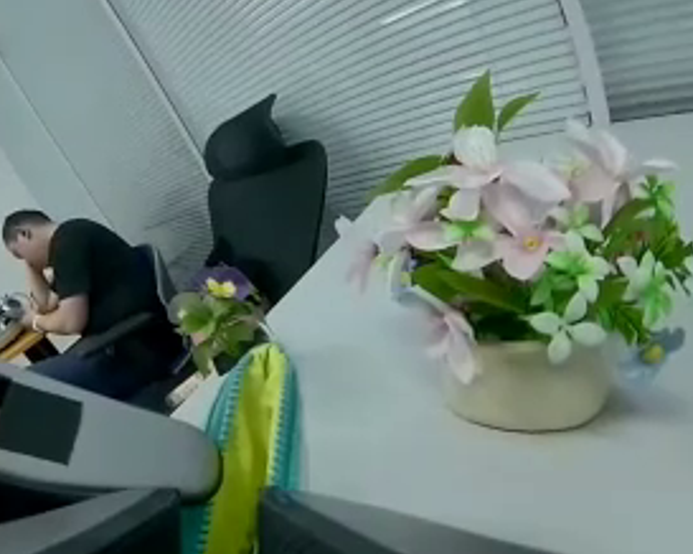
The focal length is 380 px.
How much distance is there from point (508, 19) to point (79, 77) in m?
1.512

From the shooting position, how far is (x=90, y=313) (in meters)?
1.036

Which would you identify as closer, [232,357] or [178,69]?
[232,357]

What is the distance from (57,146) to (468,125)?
7.318ft

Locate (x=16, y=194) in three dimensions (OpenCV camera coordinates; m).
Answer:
(-2.464, -0.707, 2.206)

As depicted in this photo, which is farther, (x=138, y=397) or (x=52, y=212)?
(x=52, y=212)

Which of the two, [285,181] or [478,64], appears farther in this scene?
[285,181]

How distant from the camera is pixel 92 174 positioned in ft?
5.414

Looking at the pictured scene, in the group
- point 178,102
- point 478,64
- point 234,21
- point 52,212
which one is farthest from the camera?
point 52,212

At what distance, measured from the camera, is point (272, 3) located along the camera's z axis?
79.3cm

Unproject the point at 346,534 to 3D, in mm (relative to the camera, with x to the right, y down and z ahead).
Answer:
(3, 56, 76)

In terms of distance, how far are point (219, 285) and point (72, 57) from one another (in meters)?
1.534

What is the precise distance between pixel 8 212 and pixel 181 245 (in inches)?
74.27

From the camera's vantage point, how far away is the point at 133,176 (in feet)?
4.886

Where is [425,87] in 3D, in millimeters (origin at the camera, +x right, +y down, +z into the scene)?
(176, -386, 793)

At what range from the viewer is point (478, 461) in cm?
26.5

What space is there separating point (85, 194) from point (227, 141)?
4.725ft

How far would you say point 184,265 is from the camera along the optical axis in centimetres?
172.9

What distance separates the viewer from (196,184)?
1316 mm

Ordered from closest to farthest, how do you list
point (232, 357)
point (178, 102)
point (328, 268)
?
point (232, 357) < point (328, 268) < point (178, 102)

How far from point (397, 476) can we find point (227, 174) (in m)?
0.946

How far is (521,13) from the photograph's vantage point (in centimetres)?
63.0

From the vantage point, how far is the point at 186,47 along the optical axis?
3.127 feet
